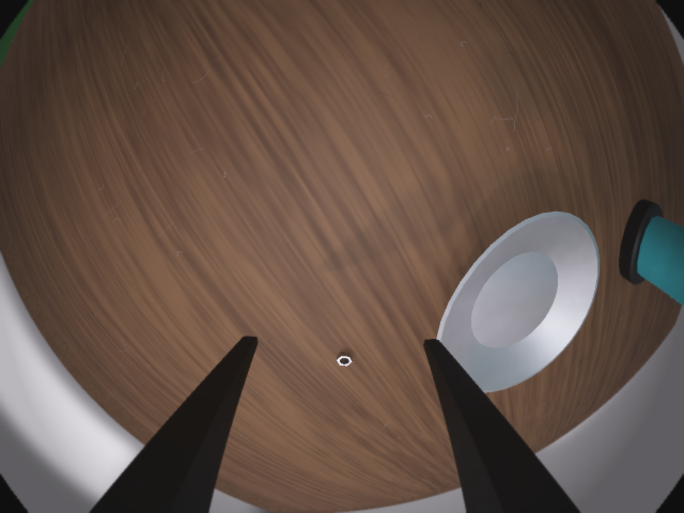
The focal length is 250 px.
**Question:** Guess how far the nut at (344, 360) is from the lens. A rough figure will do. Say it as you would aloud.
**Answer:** seventeen centimetres

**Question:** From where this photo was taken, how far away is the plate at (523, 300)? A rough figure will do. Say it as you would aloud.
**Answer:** fifteen centimetres

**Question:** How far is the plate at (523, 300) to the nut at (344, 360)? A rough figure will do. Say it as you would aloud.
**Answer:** fourteen centimetres

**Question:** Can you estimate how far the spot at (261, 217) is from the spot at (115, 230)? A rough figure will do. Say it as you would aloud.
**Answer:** thirteen centimetres

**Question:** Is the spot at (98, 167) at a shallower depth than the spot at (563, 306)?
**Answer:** yes

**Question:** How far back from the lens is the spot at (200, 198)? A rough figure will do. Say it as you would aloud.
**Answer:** thirteen centimetres

